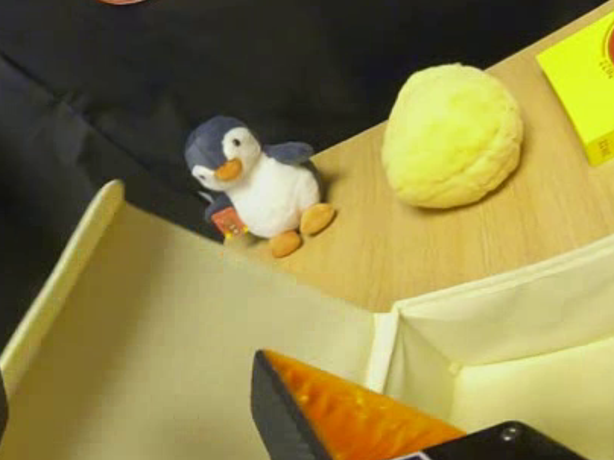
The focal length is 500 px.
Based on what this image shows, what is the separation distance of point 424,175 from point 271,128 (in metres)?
0.499

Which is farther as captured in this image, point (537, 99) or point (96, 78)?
point (96, 78)

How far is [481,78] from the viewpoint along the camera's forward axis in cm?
49.1

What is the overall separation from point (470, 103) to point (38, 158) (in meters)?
0.831

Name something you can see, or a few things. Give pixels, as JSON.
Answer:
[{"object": "storage box", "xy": [558, 352]}]

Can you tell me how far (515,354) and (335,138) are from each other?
26.17 inches

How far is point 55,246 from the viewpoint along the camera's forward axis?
0.916 metres

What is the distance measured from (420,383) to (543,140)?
347mm

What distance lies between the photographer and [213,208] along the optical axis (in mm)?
702

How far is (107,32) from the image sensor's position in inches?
30.98

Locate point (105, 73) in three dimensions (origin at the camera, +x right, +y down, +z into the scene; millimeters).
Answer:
(-383, -353, 872)

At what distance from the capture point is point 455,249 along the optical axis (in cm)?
50.8

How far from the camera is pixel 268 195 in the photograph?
0.649 metres

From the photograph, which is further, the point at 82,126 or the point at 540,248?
the point at 82,126

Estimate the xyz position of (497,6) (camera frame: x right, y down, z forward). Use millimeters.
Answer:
(314, -342, 636)

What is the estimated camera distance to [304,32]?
0.738m

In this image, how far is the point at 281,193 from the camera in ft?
2.128

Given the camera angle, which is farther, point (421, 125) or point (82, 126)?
point (82, 126)
